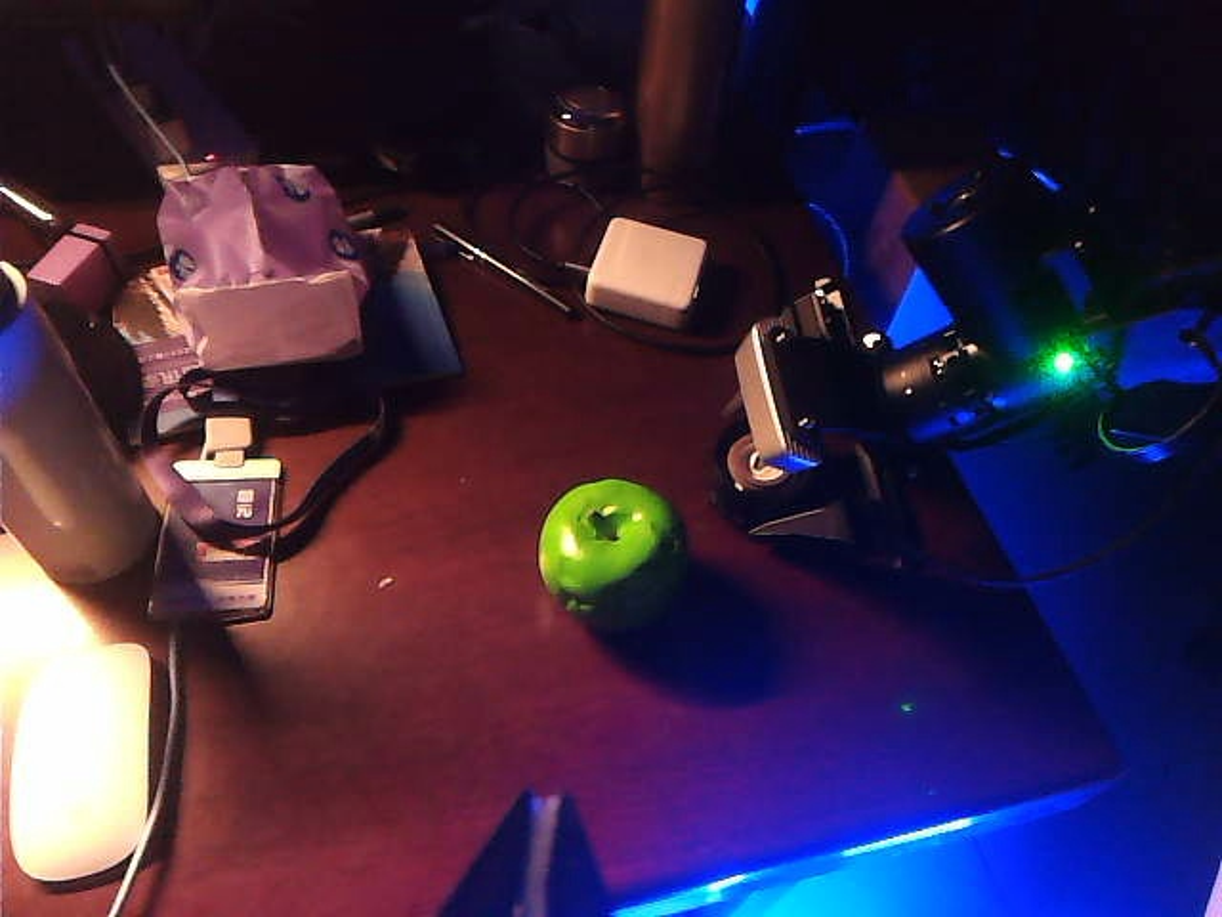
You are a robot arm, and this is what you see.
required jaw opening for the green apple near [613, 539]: 7.8cm.
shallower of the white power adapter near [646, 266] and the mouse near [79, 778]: The mouse.
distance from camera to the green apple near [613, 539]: 44.9cm.
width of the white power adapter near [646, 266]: 7.7cm.
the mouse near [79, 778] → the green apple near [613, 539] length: 27.4cm.
